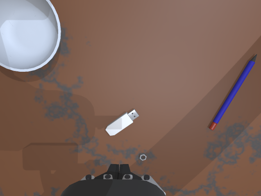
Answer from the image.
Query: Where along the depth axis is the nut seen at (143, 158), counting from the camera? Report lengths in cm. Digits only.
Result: 26.2
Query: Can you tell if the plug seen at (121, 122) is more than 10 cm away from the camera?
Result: yes
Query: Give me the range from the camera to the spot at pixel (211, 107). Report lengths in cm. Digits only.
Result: 24.9
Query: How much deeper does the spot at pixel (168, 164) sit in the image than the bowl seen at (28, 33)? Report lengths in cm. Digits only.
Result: 4.3
